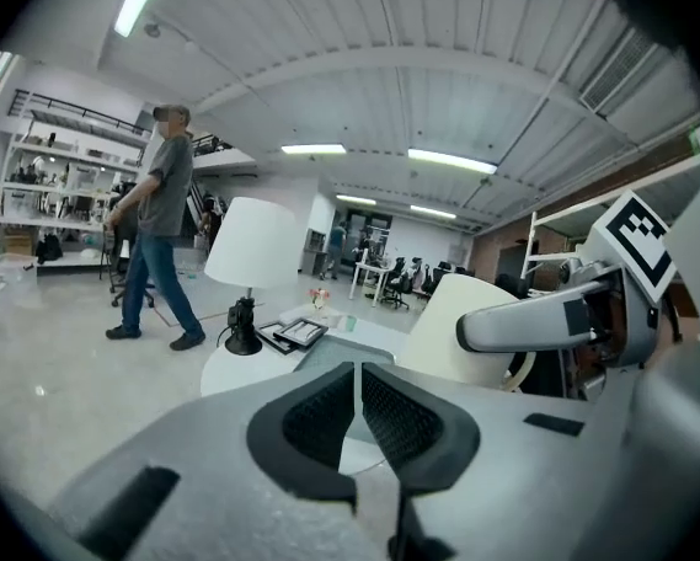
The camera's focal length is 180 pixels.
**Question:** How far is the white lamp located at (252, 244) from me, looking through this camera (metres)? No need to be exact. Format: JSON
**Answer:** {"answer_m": 0.32}

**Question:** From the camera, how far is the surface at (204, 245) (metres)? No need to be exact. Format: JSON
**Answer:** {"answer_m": 3.38}

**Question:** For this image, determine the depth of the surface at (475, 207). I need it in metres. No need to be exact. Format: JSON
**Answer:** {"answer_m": 3.97}

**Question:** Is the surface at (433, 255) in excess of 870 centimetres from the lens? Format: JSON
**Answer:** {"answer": false}

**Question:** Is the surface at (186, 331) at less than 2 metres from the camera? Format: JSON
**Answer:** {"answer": true}

